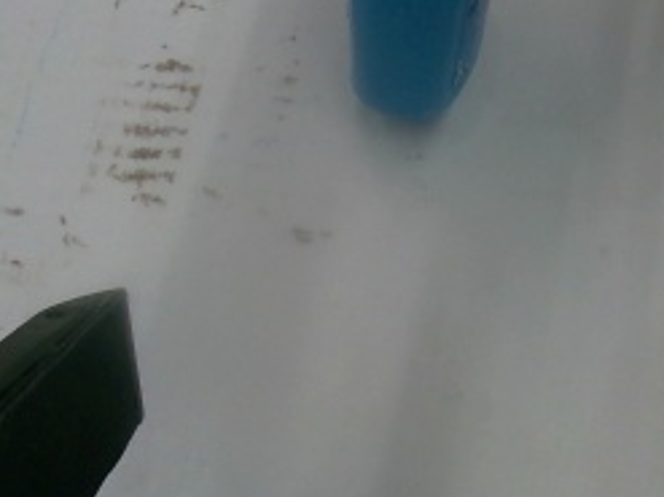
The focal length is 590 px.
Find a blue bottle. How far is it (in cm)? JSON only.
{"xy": [418, 9], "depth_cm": 19.1}
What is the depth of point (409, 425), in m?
0.221
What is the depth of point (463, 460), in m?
0.217
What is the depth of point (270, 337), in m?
0.232
